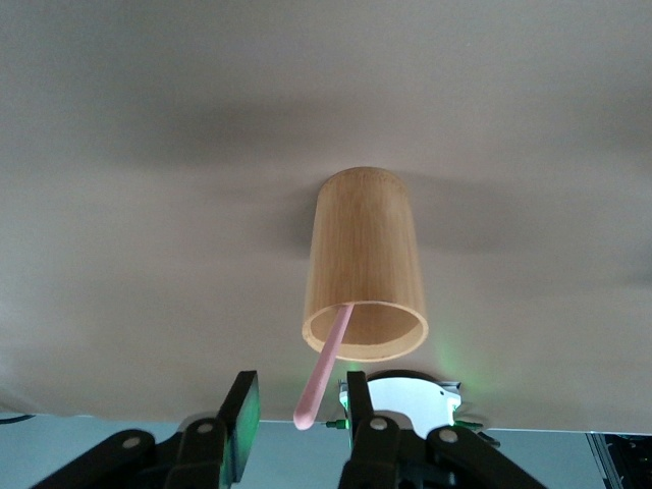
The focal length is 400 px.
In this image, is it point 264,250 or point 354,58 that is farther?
point 264,250

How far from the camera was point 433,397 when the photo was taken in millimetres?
575

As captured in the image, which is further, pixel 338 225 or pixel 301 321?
pixel 301 321

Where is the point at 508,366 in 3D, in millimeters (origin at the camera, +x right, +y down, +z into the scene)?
(252, 168, 547)

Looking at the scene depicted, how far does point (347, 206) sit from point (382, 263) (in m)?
0.058

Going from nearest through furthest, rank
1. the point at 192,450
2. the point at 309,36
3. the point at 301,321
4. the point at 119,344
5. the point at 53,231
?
the point at 192,450
the point at 309,36
the point at 53,231
the point at 301,321
the point at 119,344

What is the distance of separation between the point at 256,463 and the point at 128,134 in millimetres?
1286

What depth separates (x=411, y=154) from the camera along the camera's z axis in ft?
0.984

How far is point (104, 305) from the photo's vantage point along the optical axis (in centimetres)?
48.7

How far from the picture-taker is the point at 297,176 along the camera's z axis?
0.322 meters

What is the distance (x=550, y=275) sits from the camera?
0.397 m

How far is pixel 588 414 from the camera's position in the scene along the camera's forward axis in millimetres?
656

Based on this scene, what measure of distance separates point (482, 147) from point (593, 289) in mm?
234

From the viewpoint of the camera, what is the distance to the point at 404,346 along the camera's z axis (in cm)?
27.3

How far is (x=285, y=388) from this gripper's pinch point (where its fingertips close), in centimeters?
52.0

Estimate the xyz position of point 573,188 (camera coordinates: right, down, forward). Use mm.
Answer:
(197, -46, 314)

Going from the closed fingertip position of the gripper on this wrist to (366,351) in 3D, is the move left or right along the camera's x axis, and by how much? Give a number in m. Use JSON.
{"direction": "right", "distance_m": 0.038}

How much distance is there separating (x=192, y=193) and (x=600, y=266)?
392 mm

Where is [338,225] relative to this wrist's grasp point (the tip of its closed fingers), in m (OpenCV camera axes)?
(0.018, -0.074, 0.112)

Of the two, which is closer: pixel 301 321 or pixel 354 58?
pixel 354 58

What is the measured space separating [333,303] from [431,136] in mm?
145

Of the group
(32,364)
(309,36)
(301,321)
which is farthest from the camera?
(32,364)

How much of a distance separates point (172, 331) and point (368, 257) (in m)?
0.379

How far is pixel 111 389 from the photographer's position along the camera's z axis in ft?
2.300

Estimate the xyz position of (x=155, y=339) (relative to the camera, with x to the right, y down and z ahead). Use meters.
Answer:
(-0.242, 0.131, 0.547)

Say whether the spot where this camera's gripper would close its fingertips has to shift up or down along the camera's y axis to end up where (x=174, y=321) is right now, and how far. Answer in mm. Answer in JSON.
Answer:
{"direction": "down", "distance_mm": 37}

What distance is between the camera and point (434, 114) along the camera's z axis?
0.274 m
